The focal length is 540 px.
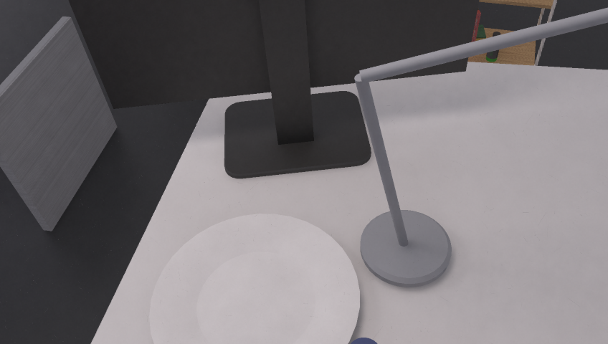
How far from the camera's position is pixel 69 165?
1.819 meters

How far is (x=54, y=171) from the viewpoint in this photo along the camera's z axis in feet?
5.729

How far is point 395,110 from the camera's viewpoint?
34.46 inches

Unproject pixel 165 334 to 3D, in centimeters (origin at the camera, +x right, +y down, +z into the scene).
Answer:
(-15.7, 18.5, 61.5)

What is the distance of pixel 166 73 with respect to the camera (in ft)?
2.438

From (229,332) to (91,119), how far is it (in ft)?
4.943

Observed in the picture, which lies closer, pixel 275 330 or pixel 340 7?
pixel 275 330

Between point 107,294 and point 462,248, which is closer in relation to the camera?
point 462,248

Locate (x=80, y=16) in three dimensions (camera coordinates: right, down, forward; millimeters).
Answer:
(-277, -192, 671)

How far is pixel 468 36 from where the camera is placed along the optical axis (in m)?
0.745

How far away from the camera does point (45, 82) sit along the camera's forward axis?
1.659 m

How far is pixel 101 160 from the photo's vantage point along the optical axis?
1.979m

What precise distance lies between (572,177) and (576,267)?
153 mm

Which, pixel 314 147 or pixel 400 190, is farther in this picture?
pixel 314 147

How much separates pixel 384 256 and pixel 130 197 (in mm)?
1369

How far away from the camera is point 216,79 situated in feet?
2.485

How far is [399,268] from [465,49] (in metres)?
0.289
